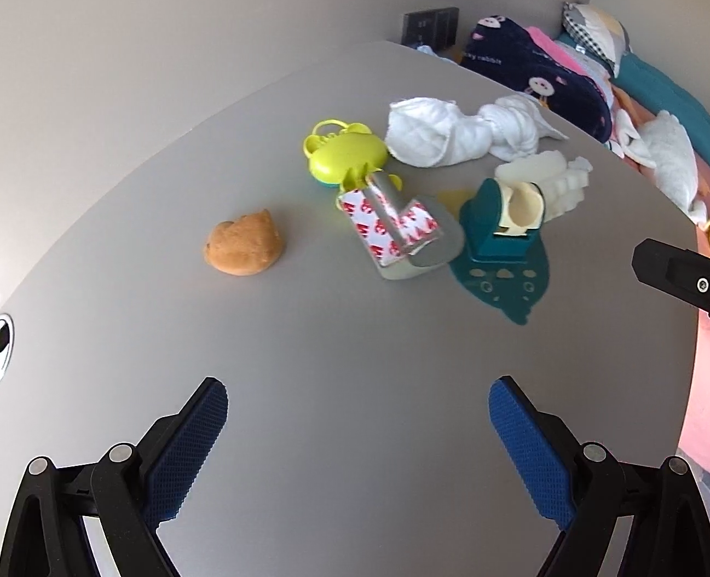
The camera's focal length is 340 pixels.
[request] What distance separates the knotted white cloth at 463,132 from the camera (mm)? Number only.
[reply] 225
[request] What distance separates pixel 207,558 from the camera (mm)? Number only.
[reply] 117
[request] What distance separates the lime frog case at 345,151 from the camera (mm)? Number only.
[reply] 210
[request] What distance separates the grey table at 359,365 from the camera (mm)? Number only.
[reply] 173
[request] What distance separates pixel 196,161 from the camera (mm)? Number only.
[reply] 250
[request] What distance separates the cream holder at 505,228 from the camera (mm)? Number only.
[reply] 187
